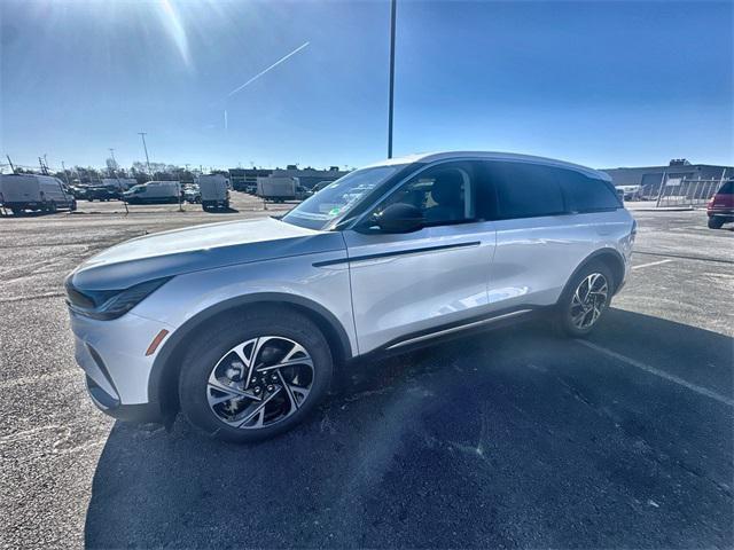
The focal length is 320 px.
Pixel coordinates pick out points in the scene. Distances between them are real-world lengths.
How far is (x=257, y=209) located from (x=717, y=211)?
27645mm

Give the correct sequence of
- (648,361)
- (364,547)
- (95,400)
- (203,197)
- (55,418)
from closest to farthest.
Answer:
(364,547) → (95,400) → (55,418) → (648,361) → (203,197)

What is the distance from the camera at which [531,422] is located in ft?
7.79

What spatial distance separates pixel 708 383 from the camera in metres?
2.85

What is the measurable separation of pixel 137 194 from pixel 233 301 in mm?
38937

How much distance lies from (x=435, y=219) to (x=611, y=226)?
7.85 feet

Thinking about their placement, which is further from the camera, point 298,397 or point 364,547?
point 298,397

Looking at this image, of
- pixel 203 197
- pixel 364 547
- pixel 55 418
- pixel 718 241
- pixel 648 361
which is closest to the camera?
pixel 364 547

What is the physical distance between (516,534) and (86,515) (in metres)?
2.22

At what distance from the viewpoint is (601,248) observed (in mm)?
3547

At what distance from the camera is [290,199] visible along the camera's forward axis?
42.0 metres

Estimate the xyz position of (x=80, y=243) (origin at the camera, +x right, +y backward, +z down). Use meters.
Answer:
(-8.63, -9.76, -0.95)

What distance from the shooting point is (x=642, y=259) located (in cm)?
775

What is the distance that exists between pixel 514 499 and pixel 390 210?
1.84 metres

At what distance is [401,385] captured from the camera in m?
2.82

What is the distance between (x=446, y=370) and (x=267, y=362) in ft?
5.55

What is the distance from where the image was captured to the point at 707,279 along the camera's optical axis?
609cm

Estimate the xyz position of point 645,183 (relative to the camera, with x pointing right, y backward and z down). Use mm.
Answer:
(45678, -53125, -14975)

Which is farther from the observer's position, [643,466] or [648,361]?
[648,361]

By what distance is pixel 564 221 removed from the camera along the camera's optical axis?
10.7 ft

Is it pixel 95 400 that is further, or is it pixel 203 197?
pixel 203 197

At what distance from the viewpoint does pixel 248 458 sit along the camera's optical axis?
206 cm

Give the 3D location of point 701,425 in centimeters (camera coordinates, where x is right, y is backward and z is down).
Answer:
(243, -235, 110)
